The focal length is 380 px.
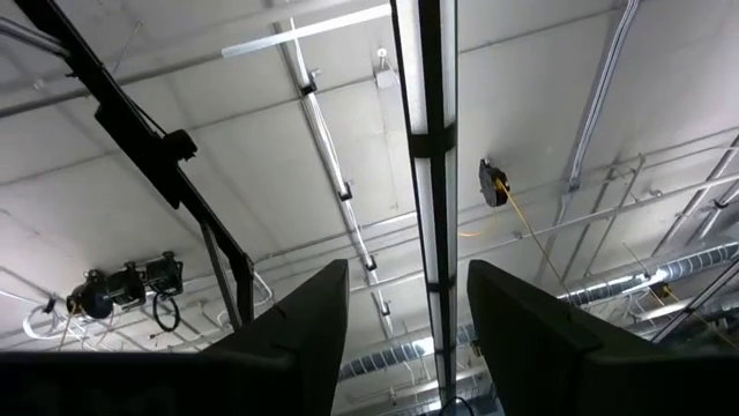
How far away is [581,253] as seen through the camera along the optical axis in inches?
161.06

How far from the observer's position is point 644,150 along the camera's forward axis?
3.198m

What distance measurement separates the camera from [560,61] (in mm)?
2394

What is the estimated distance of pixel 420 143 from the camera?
4.950ft

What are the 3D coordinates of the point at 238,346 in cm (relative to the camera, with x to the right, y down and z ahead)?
(-2.1, 2.2, 5.9)

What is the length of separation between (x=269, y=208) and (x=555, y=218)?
2.695 m

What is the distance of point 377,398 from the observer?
496.4 cm

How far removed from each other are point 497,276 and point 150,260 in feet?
10.763

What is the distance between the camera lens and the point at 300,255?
3175 mm

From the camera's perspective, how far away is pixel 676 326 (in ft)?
14.884

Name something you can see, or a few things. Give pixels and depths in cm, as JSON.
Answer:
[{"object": "ceiling lights", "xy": [430, 116], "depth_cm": 139.8}]

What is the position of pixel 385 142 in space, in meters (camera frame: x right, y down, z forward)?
(0.093, -0.446, 2.468)

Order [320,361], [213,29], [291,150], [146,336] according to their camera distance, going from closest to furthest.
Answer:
[320,361]
[213,29]
[291,150]
[146,336]

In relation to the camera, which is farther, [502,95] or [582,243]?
[582,243]

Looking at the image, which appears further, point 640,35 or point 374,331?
point 374,331

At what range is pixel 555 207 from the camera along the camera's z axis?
137.37 inches

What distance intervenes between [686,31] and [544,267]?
8.195 feet

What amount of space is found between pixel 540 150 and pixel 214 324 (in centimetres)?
331.6
